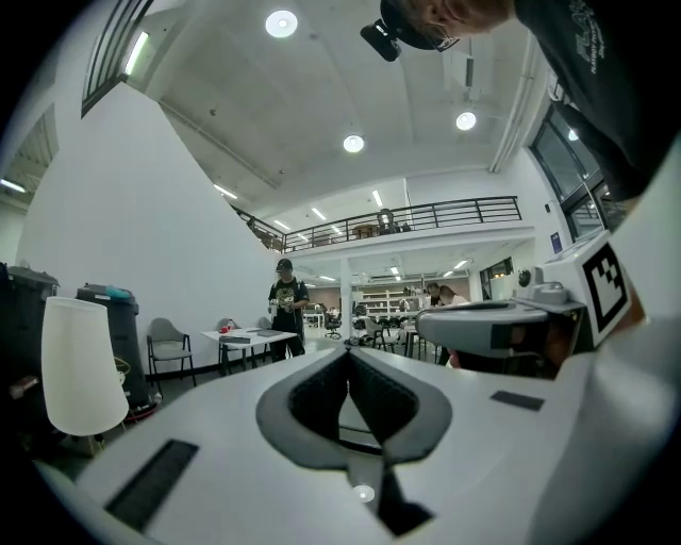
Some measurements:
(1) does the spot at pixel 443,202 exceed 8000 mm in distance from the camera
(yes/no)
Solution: no
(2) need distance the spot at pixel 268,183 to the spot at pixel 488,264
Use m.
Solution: Close to 10.063 m.
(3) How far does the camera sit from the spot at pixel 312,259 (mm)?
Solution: Roughly 4841 mm from the viewpoint.
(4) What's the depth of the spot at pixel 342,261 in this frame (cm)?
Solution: The camera is 442.5 cm from the spot at pixel 342,261.
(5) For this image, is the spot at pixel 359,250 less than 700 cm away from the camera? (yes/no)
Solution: yes
